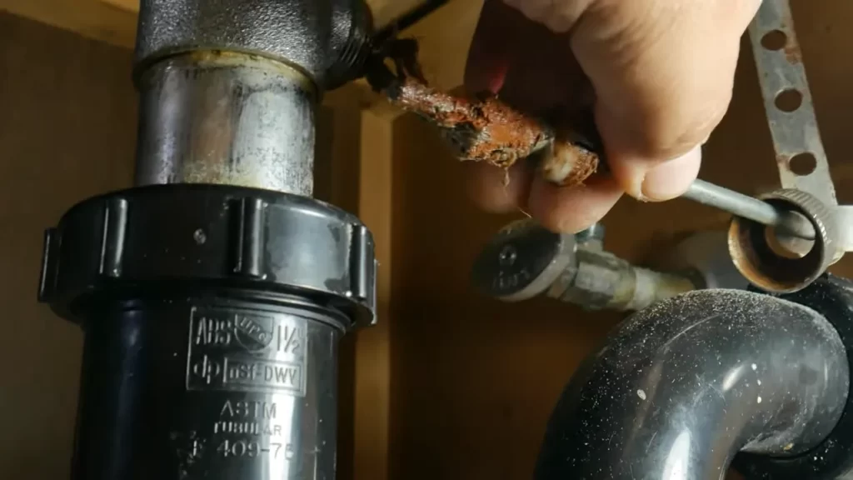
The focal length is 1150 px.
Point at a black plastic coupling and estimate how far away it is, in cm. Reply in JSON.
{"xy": [210, 248], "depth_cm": 20.9}
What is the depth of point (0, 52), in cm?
34.7
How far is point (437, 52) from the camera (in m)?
0.372
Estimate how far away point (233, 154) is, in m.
0.222
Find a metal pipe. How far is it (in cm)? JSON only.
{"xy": [226, 123], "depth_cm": 22.2}
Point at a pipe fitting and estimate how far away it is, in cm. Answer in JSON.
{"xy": [568, 271], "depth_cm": 30.9}
